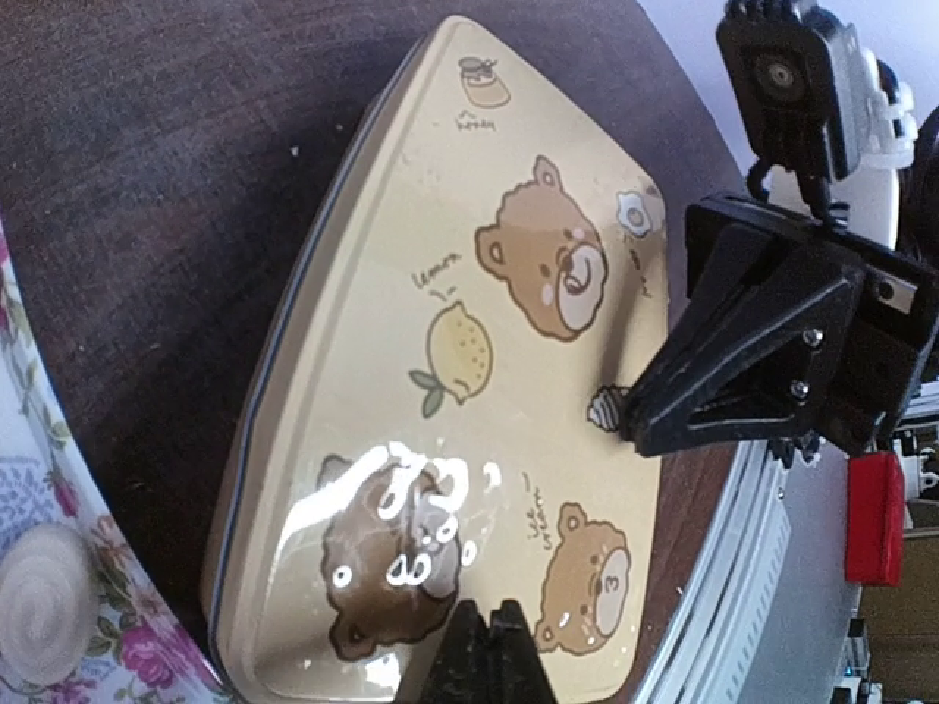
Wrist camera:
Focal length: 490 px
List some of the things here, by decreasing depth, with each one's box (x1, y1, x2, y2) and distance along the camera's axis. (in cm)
red box: [845, 452, 905, 585], 50.4 cm
beige bear-print case: [202, 18, 668, 703], 11.2 cm

